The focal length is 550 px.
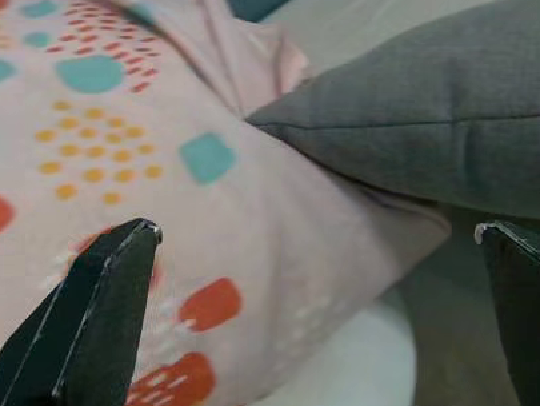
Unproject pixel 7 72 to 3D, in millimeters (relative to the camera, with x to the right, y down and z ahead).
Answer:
(-126, -62, 256)

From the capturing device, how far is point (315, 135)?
275 millimetres

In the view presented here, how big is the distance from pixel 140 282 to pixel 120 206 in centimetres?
13.8

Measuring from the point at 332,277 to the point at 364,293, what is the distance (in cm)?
3.7

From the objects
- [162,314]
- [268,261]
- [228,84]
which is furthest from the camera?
[228,84]

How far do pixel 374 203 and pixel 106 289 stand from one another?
0.782ft

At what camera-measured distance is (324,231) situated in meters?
0.28

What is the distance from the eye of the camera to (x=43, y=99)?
0.25m

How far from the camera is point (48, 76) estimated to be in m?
0.26

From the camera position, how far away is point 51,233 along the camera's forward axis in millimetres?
219

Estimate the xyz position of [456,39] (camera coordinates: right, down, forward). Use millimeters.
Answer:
(84, -74, 236)

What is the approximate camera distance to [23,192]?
223mm

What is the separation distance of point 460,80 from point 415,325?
0.748 ft

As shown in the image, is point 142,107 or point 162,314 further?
point 142,107

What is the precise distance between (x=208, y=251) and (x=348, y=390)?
13.5 centimetres

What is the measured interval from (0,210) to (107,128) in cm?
6.0

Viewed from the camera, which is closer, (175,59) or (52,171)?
(52,171)

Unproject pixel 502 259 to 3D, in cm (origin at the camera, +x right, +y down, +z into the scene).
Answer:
(4.4, 1.1, 10.1)

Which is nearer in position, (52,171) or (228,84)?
(52,171)

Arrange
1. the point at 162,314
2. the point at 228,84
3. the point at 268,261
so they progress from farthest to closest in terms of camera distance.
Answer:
the point at 228,84 > the point at 268,261 > the point at 162,314

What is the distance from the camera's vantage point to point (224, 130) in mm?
275

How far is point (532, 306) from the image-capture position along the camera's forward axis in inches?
3.46

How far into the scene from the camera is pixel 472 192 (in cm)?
24.5
